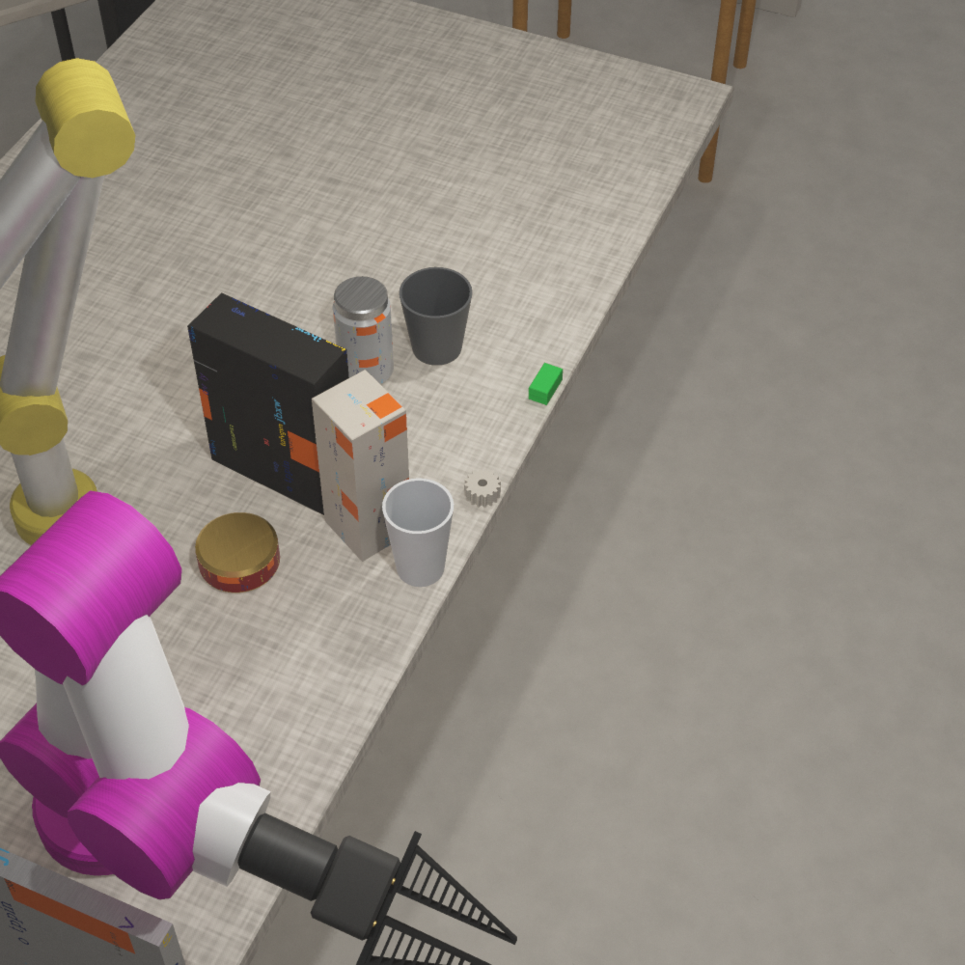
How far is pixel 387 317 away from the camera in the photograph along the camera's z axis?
6.077ft

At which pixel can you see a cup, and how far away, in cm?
[435,301], 194.8 cm

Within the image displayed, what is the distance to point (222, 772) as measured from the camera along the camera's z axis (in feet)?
4.109

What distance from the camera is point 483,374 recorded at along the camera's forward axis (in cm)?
193.3

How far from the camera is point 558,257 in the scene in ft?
6.763

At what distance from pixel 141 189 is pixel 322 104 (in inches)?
11.06

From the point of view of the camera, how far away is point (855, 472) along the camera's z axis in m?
2.801

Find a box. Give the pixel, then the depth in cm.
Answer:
[263, 395], 170.0 cm

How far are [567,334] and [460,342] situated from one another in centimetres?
13.4

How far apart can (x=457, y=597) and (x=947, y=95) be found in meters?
1.617

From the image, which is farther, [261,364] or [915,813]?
[915,813]

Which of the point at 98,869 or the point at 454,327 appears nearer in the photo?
the point at 98,869

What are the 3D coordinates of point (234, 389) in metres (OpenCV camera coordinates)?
(-0.255, -0.095, 1.723)

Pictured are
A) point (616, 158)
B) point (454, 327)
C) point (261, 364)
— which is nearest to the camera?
point (261, 364)

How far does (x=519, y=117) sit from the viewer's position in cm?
223.6

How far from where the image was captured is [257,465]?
70.99 inches

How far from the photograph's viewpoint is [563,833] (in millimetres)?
2371

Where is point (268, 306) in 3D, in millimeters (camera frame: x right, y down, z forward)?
(-255, -210, 2004)

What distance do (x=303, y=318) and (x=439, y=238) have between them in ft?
0.697
